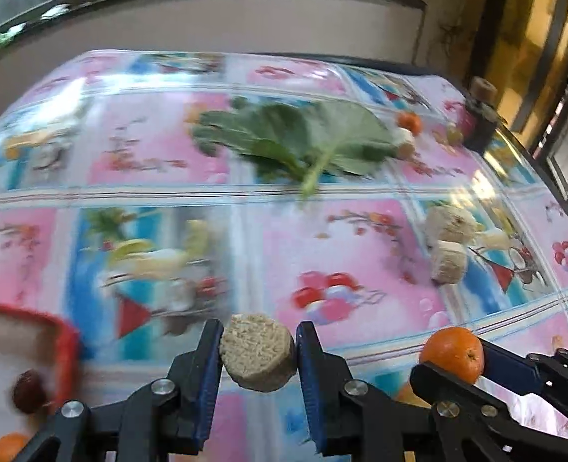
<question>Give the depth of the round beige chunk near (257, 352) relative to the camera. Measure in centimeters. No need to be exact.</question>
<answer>10 centimeters</answer>
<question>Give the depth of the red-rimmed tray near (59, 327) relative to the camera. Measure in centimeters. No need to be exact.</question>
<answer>13 centimeters</answer>
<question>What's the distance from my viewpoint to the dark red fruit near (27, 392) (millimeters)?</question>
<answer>113 millimeters</answer>
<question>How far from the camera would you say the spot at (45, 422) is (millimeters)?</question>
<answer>114 millimeters</answer>
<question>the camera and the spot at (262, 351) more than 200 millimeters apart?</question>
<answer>no</answer>
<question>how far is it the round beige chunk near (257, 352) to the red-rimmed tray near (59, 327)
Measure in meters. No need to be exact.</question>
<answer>0.12 meters</answer>
